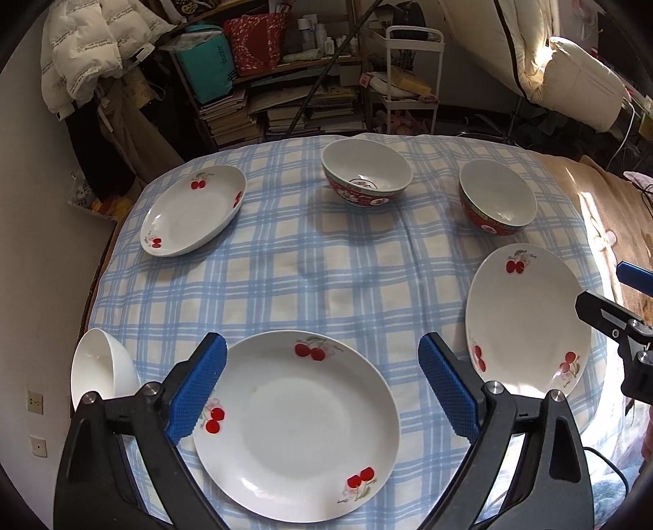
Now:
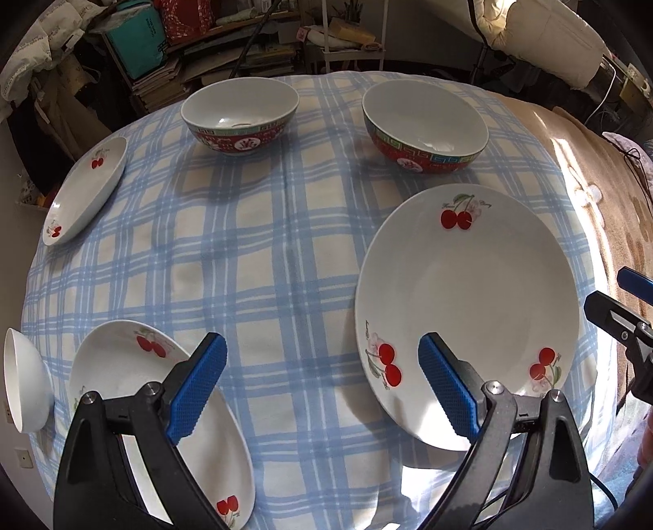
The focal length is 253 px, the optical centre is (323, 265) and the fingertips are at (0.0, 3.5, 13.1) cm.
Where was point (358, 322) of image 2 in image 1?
[467, 331]
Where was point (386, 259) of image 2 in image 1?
[478, 292]
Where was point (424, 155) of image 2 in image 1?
[500, 225]
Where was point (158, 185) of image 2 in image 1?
[292, 220]
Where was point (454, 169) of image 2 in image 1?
[514, 232]
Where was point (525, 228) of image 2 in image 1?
[556, 272]
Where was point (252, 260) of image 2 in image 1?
[393, 290]
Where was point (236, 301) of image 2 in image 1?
[383, 318]
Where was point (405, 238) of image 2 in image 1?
[487, 279]
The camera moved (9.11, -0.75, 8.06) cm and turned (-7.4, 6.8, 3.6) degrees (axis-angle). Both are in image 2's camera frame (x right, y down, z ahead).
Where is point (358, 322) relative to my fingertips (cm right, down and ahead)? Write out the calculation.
In image 1: (467, 331)
Lens distortion: too large to triangulate
Depth ≈ 14.0 cm
Right of the camera = (x - centre x) * depth / focal length = (358 - 323) * 14.0 / 253 = 1.9 cm
Down from the camera = (y - centre y) * depth / focal length = (322 - 265) * 14.0 / 253 = 3.2 cm
Offset = (right, down, depth) - fingertips = (1.9, 3.2, 14.0) - (0.0, 3.5, 13.1) = (1.9, -0.3, 0.9) cm
Between the fingers? maybe
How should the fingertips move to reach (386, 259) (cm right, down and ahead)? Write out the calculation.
In image 1: (478, 292)
Lens distortion: too large to triangulate
Depth ≈ 16.0 cm
Right of the camera = (x - centre x) * depth / focal length = (386 - 323) * 16.0 / 253 = 4.0 cm
Down from the camera = (y - centre y) * depth / focal length = (259 - 265) * 16.0 / 253 = -0.4 cm
Offset = (right, down, depth) - fingertips = (4.0, -0.4, 16.0) - (0.0, 3.5, 13.1) = (4.0, -3.9, 2.9) cm
Between the fingers? no
